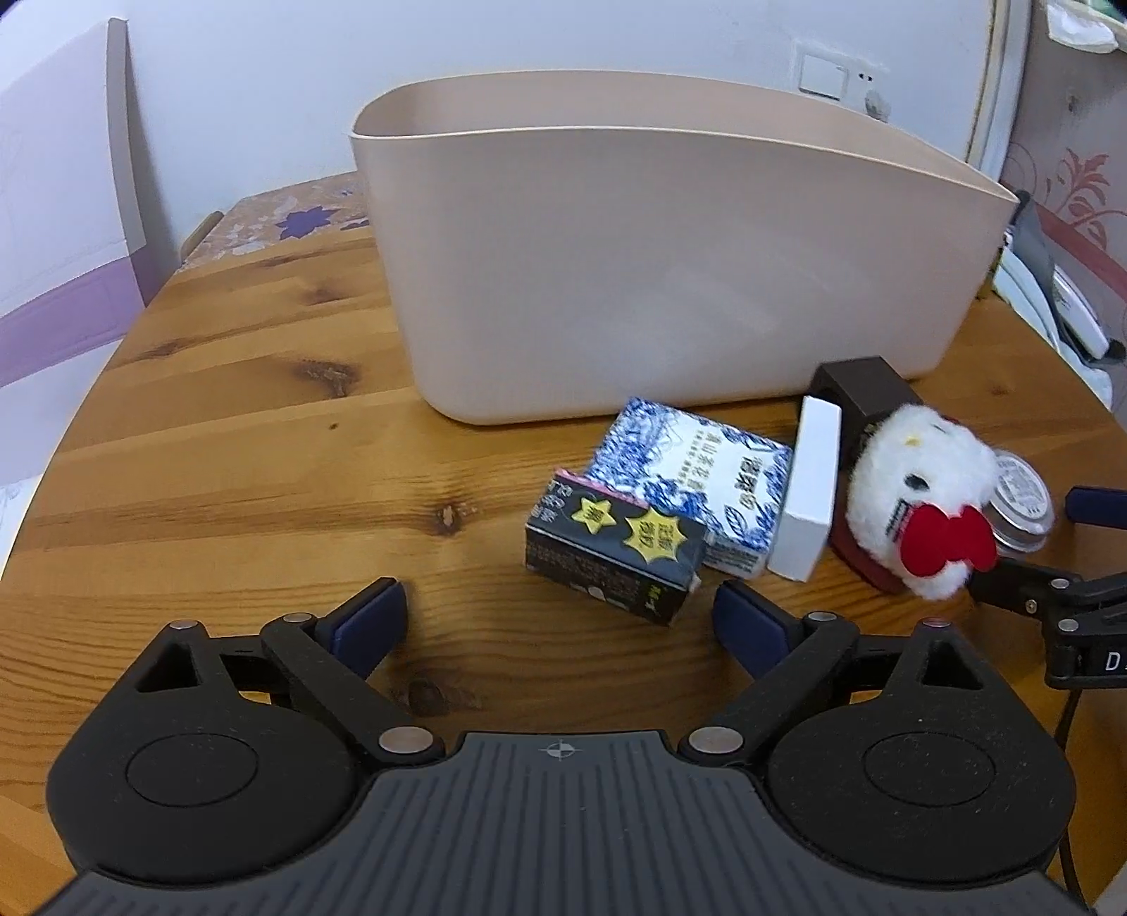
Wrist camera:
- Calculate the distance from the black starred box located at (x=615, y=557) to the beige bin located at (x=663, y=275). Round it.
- 9 cm
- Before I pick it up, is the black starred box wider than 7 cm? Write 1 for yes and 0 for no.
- 0
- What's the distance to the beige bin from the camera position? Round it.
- 16 cm
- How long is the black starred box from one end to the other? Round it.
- 5 cm
